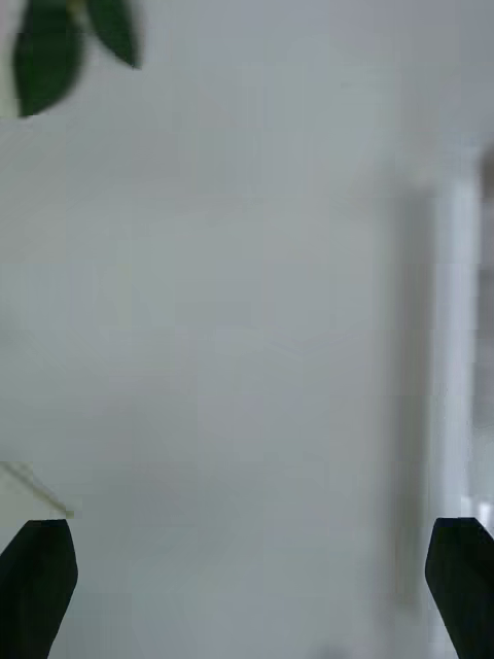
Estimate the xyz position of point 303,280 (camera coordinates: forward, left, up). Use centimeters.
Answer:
(26.0, -3.9, 3.2)

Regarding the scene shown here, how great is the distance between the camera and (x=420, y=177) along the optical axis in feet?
0.765

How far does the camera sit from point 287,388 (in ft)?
0.897

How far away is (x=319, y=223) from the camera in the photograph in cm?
25.2

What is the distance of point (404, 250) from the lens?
241 millimetres

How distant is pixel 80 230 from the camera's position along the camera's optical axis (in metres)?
0.296

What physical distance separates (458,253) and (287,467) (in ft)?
0.577

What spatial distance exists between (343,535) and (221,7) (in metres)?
0.354

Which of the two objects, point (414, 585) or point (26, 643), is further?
point (414, 585)

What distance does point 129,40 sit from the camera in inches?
10.25

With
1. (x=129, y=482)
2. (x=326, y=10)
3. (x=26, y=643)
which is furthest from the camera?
(x=129, y=482)

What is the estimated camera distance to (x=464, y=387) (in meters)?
0.243

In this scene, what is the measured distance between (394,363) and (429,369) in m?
0.021

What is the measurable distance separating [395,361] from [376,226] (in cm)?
8.5

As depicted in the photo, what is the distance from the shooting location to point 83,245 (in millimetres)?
297

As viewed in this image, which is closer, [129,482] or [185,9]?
[185,9]

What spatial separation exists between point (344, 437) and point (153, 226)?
19.3 centimetres

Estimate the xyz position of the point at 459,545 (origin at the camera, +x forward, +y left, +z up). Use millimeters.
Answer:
(82, -45, -44)

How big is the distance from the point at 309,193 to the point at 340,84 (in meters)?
0.063

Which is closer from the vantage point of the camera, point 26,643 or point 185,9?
point 26,643

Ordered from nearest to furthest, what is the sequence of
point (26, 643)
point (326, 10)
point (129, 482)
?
point (26, 643) → point (326, 10) → point (129, 482)

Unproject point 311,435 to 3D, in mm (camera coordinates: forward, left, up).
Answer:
(274, -47, -71)

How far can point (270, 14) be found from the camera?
241mm
